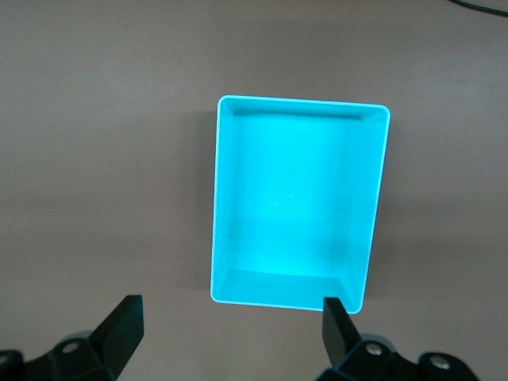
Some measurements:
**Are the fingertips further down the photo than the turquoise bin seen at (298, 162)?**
Yes.

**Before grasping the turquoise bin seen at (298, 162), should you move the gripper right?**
yes

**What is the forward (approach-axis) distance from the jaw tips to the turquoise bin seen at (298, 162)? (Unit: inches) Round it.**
15 inches in the pointing direction.

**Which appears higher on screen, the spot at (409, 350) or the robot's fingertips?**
In the picture, the robot's fingertips appear higher than the spot at (409, 350).

